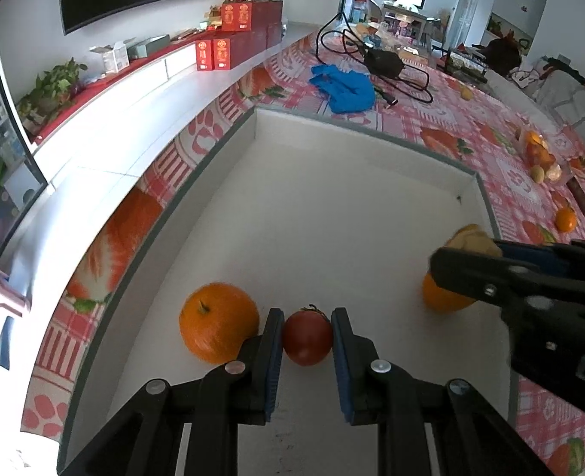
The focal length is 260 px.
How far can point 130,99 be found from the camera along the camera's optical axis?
1260 mm

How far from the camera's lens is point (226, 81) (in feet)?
5.355

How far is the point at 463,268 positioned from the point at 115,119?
70.01 inches

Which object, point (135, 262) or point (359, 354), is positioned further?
point (135, 262)

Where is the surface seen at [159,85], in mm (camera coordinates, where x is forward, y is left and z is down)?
(1469, 949, -1080)

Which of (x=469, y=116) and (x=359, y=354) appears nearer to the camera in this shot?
(x=359, y=354)

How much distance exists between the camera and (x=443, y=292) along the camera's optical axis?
0.415 ft

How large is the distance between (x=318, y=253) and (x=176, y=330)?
95mm

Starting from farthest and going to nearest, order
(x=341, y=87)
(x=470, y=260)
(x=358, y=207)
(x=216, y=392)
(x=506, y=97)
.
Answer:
(x=506, y=97), (x=341, y=87), (x=358, y=207), (x=470, y=260), (x=216, y=392)

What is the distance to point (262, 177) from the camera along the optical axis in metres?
0.200

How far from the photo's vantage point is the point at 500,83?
136.6 cm

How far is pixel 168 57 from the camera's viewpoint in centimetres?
140.1

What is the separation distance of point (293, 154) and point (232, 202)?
7.4 centimetres

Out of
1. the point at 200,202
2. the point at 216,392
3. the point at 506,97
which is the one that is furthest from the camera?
the point at 506,97

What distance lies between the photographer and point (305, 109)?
0.929 ft

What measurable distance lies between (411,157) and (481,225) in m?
0.082

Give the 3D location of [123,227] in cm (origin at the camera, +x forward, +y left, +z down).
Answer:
(13.7, 10.3, -0.8)

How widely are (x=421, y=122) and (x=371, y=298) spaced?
277 mm

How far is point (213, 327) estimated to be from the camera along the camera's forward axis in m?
0.100

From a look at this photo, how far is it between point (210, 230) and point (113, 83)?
159.5 cm

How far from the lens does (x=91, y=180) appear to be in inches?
38.58

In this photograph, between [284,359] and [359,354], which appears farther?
[284,359]

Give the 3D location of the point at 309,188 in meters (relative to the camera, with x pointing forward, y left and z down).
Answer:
(0.196, -0.012, -0.037)
